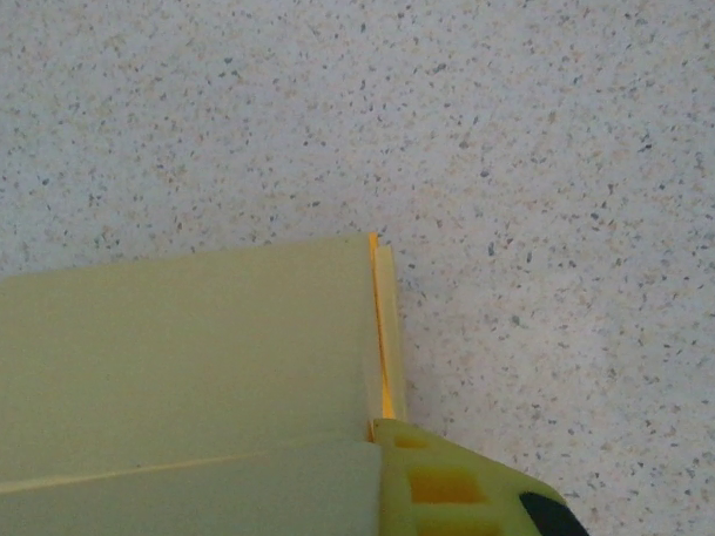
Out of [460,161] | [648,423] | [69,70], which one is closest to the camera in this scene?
[648,423]

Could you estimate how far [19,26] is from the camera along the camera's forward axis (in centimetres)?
26.1

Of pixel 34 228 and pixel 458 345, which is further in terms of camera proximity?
pixel 34 228

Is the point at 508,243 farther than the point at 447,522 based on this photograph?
Yes

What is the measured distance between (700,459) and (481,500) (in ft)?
0.519

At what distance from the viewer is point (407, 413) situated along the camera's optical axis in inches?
7.20

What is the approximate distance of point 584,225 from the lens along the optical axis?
7.78 inches

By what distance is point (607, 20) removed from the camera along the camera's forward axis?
0.741 feet

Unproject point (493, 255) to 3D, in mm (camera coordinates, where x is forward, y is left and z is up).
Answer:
(198, -59, 6)

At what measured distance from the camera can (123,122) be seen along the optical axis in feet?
0.775

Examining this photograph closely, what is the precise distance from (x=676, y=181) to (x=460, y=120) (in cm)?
9.9

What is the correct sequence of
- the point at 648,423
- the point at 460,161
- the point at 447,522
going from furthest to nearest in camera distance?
1. the point at 460,161
2. the point at 648,423
3. the point at 447,522

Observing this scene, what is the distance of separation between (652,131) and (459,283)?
0.377 ft

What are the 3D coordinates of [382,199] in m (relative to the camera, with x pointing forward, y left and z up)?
(0.210, -0.011, 0.031)

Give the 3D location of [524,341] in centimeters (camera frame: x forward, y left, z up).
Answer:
(18.6, -6.8, -3.0)

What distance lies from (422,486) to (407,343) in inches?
4.70

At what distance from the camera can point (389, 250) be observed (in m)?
0.199

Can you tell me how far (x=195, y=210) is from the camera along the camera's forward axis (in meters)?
0.218

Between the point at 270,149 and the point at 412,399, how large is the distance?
0.437ft

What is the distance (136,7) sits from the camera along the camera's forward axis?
0.257 metres

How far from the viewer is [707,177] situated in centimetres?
19.8

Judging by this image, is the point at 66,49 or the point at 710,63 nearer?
the point at 710,63

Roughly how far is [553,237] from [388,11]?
0.146 meters
